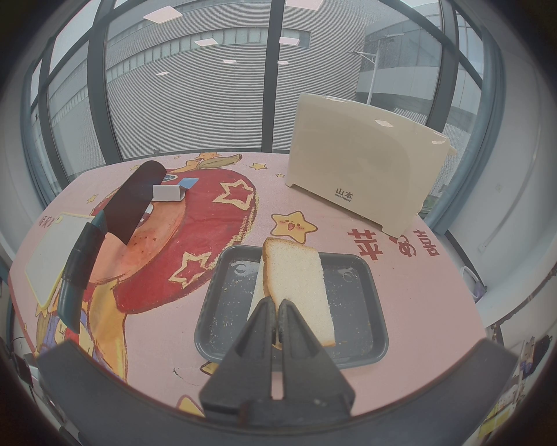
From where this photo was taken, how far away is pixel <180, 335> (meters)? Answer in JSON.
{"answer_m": 0.097}
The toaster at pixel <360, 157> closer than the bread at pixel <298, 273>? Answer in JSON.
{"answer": false}
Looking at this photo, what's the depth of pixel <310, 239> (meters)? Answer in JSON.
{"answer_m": 0.190}
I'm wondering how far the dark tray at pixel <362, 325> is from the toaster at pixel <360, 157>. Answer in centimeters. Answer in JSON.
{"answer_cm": 19.8}
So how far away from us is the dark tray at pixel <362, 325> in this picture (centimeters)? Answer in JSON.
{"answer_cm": 11.2}
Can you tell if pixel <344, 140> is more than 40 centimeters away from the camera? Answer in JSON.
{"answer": false}
